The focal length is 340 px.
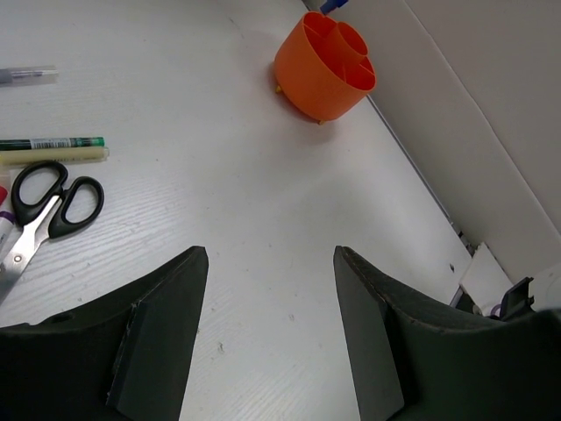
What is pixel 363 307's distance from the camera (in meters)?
0.097

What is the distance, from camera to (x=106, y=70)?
36.6 centimetres

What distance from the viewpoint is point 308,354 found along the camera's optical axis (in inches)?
14.26

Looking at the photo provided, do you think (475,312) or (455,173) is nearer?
(475,312)

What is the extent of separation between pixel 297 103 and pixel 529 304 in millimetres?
401

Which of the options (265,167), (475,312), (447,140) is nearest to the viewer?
(265,167)

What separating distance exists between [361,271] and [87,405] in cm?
7.9

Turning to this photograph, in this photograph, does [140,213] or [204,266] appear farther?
[140,213]

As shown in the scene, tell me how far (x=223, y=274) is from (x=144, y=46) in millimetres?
295

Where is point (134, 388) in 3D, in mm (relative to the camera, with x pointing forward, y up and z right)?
(77, -39, -34)

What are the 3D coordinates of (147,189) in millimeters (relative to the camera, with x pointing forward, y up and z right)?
(336, 26, -133)

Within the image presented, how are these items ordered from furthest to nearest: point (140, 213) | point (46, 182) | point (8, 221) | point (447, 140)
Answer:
1. point (447, 140)
2. point (140, 213)
3. point (46, 182)
4. point (8, 221)

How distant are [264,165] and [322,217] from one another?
0.349ft

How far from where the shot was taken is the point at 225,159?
16.20 inches

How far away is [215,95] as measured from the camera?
45.0 cm

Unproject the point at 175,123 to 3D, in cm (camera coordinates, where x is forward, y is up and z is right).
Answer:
(39.1, 10.5, -12.3)

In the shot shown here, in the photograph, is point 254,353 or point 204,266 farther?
point 254,353

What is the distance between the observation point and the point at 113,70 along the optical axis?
0.372m

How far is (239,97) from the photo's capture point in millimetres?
476

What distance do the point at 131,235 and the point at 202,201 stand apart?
0.085m

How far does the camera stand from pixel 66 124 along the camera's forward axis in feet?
1.033

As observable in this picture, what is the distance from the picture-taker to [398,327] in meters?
0.068

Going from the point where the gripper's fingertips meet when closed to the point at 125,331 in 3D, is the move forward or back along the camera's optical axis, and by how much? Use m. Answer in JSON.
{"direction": "back", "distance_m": 0.077}

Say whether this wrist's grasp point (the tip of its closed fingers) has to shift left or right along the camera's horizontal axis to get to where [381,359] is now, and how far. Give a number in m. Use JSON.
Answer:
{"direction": "right", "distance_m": 0.029}

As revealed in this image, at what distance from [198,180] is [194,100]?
115mm

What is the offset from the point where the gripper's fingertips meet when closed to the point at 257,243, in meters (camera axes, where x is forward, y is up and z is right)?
(0.236, -0.015, -0.023)

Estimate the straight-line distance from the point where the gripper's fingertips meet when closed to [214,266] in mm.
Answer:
206
